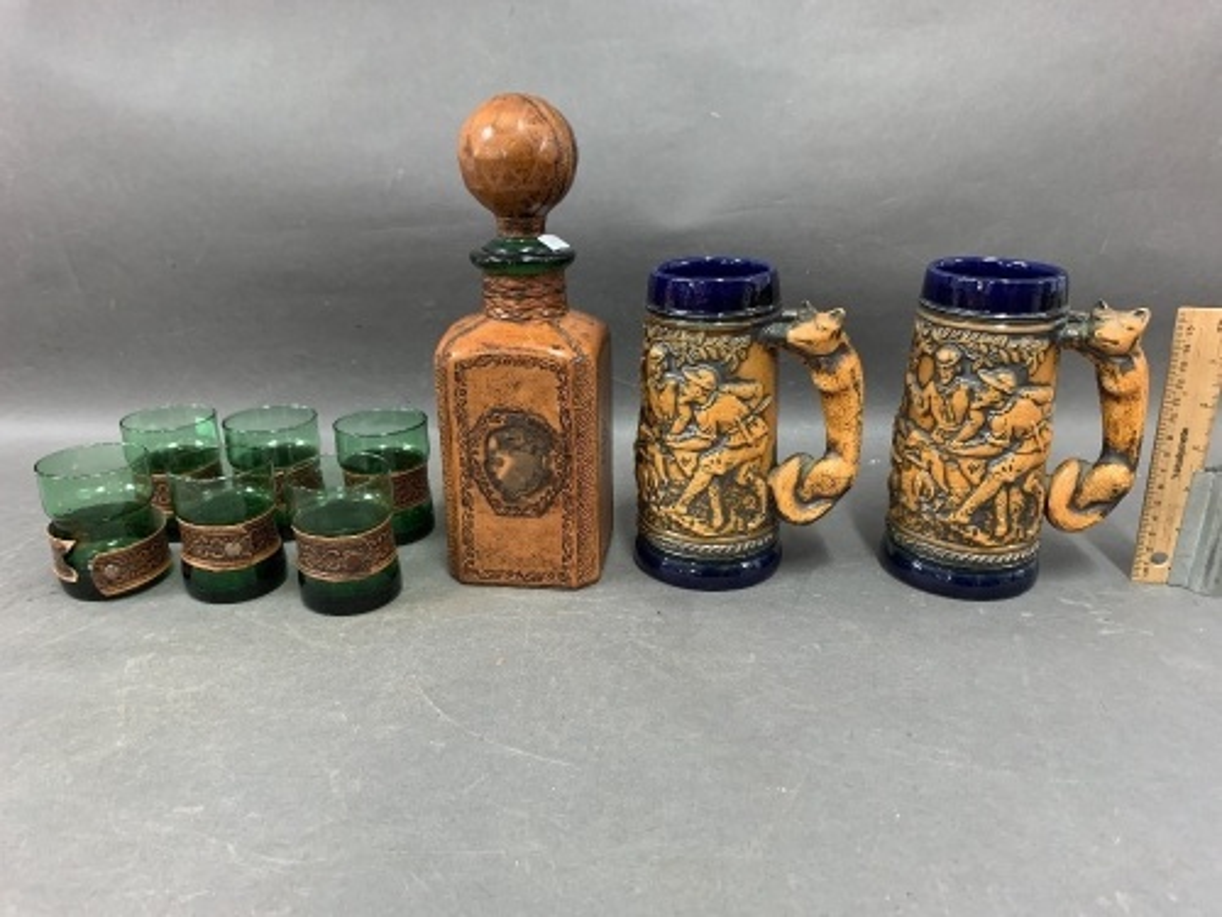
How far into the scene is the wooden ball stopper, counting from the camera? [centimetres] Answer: 74.1
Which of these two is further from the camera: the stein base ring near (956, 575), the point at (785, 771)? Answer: stein base ring near (956, 575)
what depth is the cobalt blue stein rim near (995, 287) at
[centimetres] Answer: 73.4
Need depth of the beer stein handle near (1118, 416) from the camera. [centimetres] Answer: 76.5
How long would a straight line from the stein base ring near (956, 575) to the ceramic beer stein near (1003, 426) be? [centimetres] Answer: 9.2
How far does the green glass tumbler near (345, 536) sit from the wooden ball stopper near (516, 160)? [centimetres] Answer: 22.0
